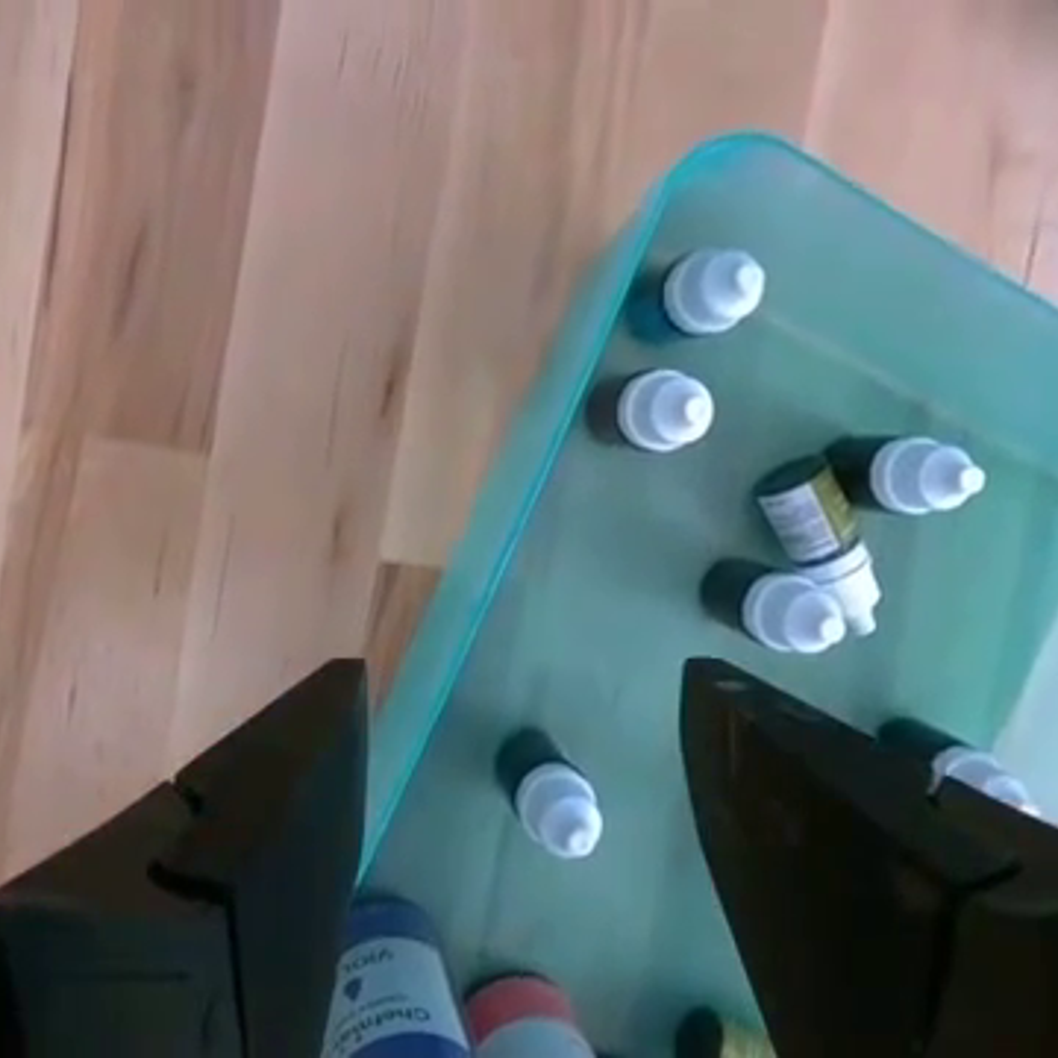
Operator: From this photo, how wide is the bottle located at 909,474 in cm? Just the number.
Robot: 1.8
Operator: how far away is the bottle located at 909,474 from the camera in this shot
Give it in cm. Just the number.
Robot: 22.6
